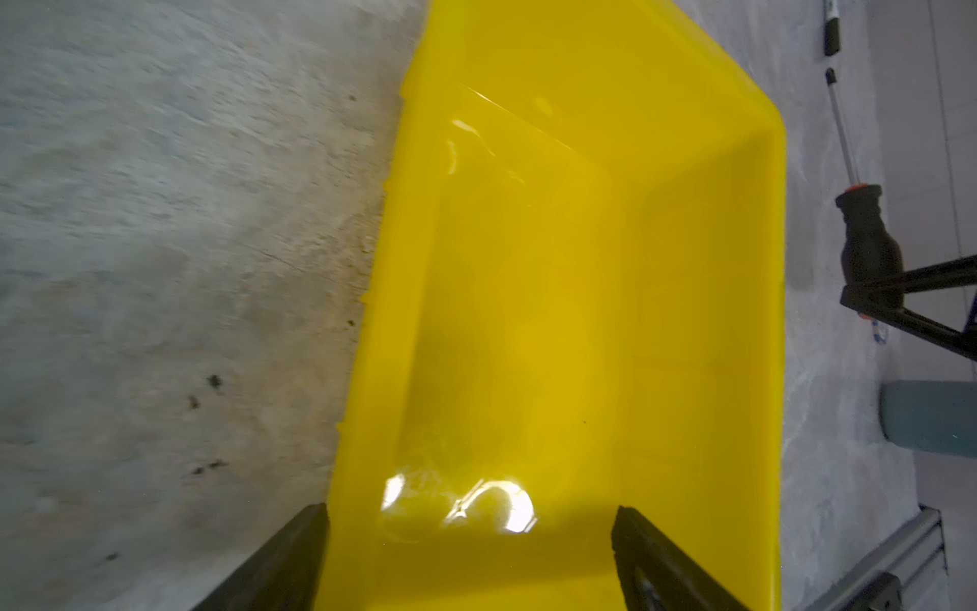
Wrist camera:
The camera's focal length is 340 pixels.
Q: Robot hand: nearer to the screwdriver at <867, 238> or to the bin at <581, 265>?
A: the bin
